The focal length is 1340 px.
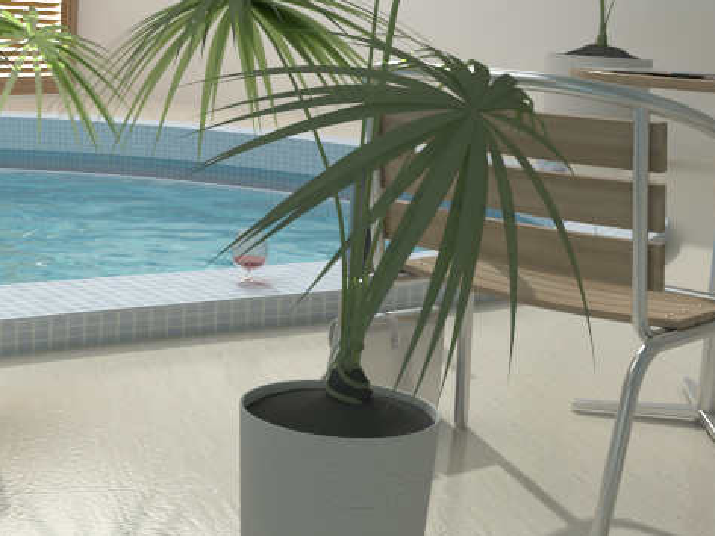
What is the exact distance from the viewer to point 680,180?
7.63m

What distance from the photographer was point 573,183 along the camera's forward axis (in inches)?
80.7

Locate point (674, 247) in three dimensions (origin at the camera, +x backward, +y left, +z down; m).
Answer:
(-5.22, -1.21, -0.08)

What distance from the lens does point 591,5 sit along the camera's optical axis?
938 cm

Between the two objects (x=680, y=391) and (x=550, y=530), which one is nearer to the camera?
(x=550, y=530)

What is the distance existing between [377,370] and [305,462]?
110 centimetres

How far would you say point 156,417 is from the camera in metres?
2.63

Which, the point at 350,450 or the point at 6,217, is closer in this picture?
the point at 350,450

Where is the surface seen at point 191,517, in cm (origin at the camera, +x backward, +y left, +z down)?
(-213, 26, 40)

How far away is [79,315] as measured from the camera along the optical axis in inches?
122

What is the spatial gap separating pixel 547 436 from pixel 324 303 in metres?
1.00

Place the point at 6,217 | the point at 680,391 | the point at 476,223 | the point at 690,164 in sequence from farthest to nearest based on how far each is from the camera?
1. the point at 690,164
2. the point at 6,217
3. the point at 680,391
4. the point at 476,223

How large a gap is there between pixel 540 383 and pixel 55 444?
3.86 feet

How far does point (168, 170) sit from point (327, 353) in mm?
5197

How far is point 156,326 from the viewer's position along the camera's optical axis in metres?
3.24

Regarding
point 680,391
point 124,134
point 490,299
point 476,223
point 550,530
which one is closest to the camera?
point 476,223

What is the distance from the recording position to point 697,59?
29.9 feet

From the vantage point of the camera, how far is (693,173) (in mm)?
8101

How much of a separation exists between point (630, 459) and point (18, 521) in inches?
46.3

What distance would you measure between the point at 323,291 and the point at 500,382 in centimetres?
65

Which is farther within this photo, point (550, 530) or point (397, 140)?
point (550, 530)

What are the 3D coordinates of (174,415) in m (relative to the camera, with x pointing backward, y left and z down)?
(-2.65, 0.36, 0.29)

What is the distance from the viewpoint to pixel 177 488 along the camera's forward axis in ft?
7.39
